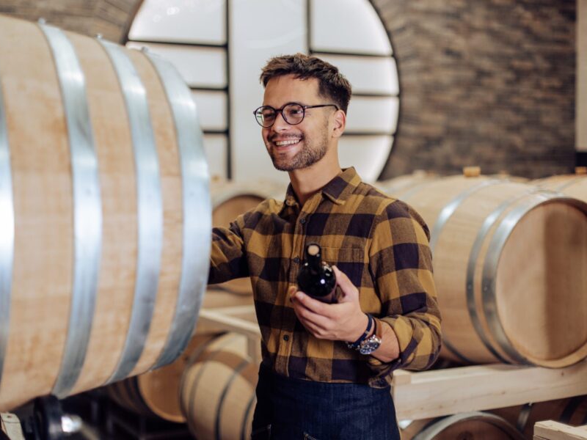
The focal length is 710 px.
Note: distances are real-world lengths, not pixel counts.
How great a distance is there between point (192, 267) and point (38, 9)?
5.19m

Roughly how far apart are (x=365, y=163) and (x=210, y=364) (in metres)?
4.24

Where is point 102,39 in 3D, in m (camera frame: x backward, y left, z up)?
(-1.32, 0.35, 0.33)

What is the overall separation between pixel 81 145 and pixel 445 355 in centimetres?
182

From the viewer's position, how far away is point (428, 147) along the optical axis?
7.26 m

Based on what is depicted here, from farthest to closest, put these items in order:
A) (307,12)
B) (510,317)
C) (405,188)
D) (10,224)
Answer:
(307,12)
(405,188)
(510,317)
(10,224)

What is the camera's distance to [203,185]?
124 centimetres

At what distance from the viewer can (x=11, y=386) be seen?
1127 mm

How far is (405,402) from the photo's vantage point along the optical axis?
2216 millimetres

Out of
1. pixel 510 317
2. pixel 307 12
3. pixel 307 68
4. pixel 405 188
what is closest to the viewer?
pixel 307 68

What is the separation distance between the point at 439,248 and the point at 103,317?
1.56 m

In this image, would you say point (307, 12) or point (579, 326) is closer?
point (579, 326)

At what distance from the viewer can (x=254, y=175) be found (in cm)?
659

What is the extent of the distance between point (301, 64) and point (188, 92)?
0.36m

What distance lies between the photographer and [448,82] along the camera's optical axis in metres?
7.40

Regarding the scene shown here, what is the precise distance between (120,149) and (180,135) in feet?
0.39

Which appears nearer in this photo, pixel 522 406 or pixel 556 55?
pixel 522 406

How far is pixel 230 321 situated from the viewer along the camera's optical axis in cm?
312

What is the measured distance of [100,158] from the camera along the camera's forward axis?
114cm

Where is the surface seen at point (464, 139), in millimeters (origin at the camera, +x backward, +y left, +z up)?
(-7510, -1828, 857)

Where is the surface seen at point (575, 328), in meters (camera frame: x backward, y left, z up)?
(-2.43, -0.98, -0.38)

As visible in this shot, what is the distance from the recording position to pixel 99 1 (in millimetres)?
5934

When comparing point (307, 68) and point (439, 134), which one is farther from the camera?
point (439, 134)
